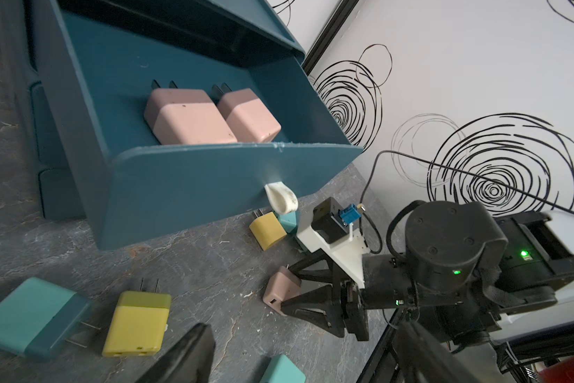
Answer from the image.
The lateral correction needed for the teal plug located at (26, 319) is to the left.
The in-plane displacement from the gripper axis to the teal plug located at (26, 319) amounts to 7.7 inches to the left and 2.2 inches down.
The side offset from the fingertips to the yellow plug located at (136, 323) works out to 5.7 inches to the left.
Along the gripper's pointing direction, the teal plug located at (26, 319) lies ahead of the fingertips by 1.9 inches.
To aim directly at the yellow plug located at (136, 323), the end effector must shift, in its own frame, down.
